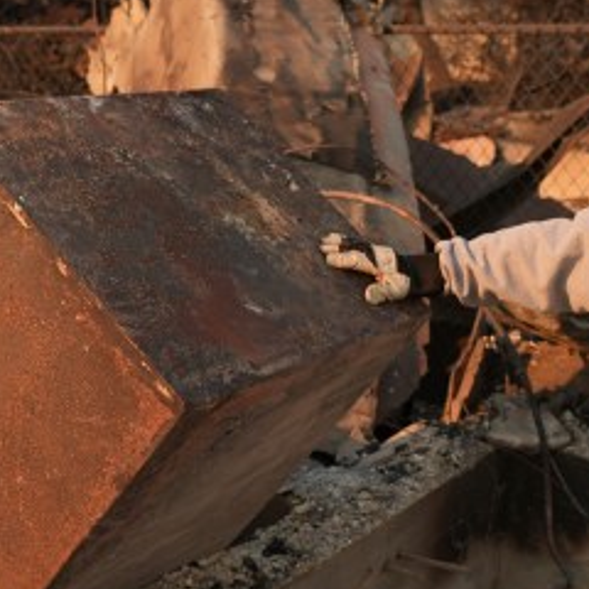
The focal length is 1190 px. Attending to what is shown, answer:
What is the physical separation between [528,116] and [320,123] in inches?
254

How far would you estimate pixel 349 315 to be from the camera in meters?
2.44

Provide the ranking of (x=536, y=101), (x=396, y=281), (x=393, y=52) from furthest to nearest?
(x=536, y=101) → (x=393, y=52) → (x=396, y=281)

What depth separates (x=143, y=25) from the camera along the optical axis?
213 inches

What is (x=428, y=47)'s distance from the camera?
12.5 meters

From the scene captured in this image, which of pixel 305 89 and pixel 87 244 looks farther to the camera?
pixel 305 89

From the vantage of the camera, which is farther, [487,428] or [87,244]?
[487,428]

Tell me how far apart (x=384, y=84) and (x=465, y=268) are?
8.68 ft

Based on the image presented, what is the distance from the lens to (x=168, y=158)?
2.50 m

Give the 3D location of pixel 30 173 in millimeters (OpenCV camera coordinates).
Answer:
(-490, -225, 2192)

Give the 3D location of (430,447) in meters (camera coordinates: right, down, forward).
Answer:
(0.44, 0.50, 3.91)

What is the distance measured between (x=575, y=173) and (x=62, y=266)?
972 cm

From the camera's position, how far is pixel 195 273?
7.38 ft

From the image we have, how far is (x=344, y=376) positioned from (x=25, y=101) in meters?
0.88

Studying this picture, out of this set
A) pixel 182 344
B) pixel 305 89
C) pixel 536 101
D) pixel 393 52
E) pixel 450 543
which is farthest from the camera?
pixel 536 101

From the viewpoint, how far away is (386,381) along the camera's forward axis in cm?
473

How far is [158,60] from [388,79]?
1.03m

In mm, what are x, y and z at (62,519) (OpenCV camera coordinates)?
(-425, 412, 2136)

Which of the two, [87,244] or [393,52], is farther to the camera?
[393,52]

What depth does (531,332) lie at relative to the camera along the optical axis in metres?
4.65

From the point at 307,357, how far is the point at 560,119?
3400 mm

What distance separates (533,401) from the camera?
153 inches

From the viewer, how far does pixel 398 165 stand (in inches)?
203
